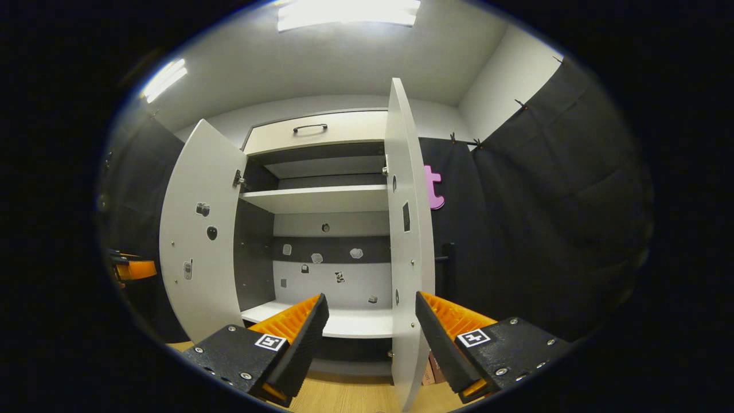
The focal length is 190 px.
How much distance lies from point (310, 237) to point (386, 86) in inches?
71.57

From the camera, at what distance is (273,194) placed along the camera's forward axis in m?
0.462

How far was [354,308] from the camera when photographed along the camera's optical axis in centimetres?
57.6

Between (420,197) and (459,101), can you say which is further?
(459,101)

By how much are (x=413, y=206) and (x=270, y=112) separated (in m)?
2.071

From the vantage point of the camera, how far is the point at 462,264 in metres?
0.723

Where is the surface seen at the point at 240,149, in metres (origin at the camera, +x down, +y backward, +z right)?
(-0.220, -0.450, -0.406)

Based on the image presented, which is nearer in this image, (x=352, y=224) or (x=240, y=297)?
(x=240, y=297)

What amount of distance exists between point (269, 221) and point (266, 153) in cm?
30.3

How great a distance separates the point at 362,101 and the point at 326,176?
4.639 feet

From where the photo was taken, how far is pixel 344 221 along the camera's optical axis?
0.682m

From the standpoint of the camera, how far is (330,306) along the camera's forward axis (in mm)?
596

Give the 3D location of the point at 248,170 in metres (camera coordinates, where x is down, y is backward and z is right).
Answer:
(-0.145, -0.477, -0.377)

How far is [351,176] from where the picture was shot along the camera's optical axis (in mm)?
702

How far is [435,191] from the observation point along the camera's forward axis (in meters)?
0.859

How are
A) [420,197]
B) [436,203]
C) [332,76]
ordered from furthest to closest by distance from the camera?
[332,76], [436,203], [420,197]

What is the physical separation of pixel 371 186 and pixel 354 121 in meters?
0.237

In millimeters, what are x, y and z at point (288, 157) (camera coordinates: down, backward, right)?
(-191, -515, -249)

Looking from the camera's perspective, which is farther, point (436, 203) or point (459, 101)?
point (459, 101)

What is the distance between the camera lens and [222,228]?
0.357 metres

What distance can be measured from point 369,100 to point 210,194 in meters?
1.804

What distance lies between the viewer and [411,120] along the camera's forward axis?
204 mm

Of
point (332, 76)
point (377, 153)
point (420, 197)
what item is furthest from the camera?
point (332, 76)
